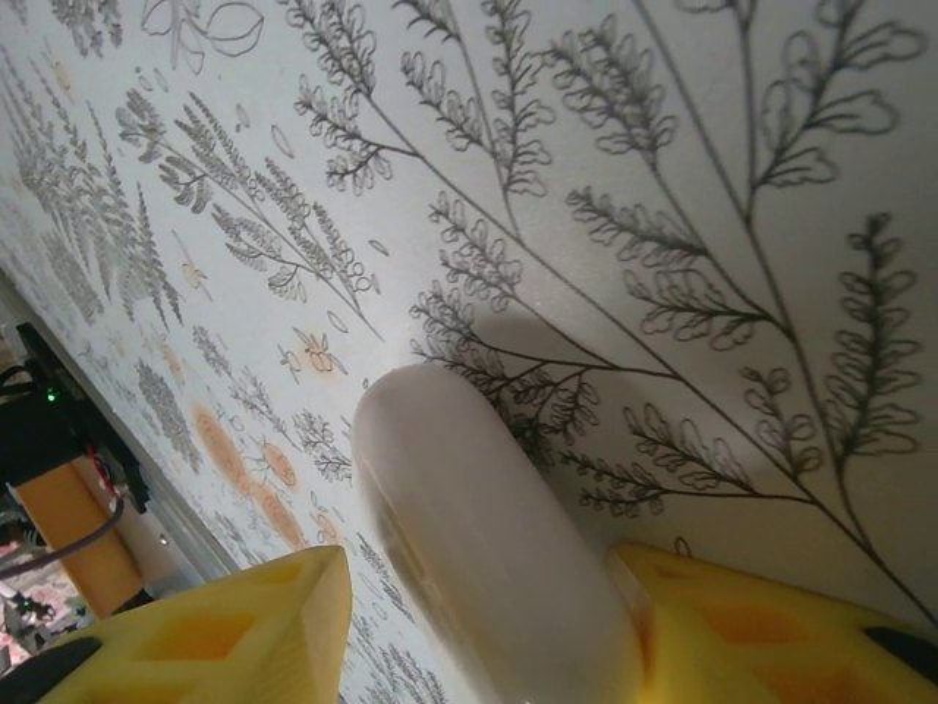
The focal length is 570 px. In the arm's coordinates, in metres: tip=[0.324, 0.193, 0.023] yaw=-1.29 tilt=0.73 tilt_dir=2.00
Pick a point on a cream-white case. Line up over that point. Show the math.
Cream-white case: at (484, 543)
Spot straight below the gripper: (534, 516)
Offset right in the picture ≈ 0.008 m, ignoring height (the point only appears left of the landing spot because of the viewpoint)
Offset up in the picture ≈ 0.021 m, ignoring height (the point only appears below the landing spot because of the viewpoint)
Picture right, in the arm's axes = (cos(yaw), sin(yaw)) = (cos(-1.29), sin(-1.29)) = (0.277, -0.961)
Picture up, in the arm's axes = (-sin(yaw), cos(yaw)) = (0.961, 0.277)
Move = offset right × picture right + offset up × picture up = 0.008 × (0.277, -0.961) + 0.021 × (0.961, 0.277) = (0.022, -0.002) m
New position = tip + move = (0.324, 0.193) + (0.022, -0.002) = (0.346, 0.191) m
Length of the move = √(0.022² + (-0.002)²) = 0.022 m
Already lined up (within 0.02 m)? 0.022 ≥ 0.02, so no
